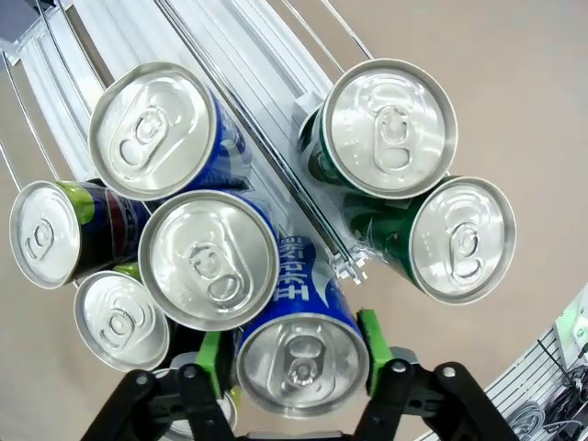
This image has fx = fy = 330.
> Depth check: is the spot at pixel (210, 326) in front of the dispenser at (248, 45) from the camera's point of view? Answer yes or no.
Yes.
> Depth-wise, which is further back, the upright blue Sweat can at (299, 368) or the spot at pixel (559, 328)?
The spot at pixel (559, 328).
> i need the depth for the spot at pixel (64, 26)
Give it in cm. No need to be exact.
Approximately 22 cm.
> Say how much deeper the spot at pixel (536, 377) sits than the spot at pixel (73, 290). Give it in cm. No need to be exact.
Approximately 20 cm.
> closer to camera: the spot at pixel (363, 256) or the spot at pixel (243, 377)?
The spot at pixel (243, 377).
